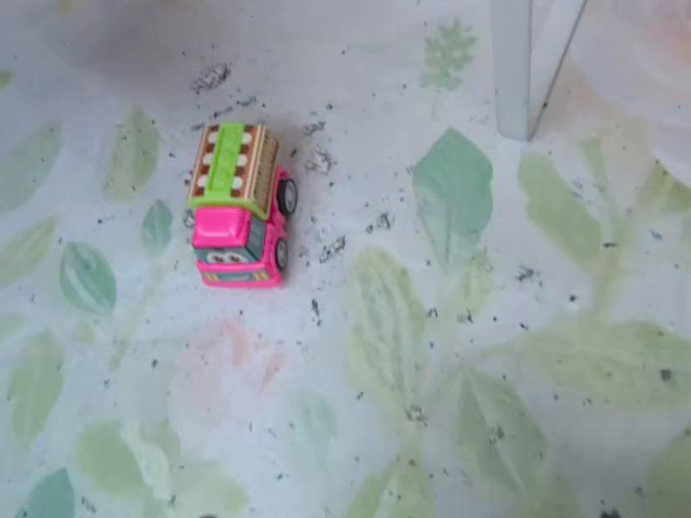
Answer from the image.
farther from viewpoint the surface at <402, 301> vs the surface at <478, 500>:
the surface at <402, 301>
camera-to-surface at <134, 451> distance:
20.9 cm
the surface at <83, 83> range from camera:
27.6 cm
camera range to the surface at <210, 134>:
20.6 cm
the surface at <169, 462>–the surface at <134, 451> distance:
1.4 cm
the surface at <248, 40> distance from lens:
26.1 cm
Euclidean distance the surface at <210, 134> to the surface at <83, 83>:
10.9 cm
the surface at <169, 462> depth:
20.4 cm
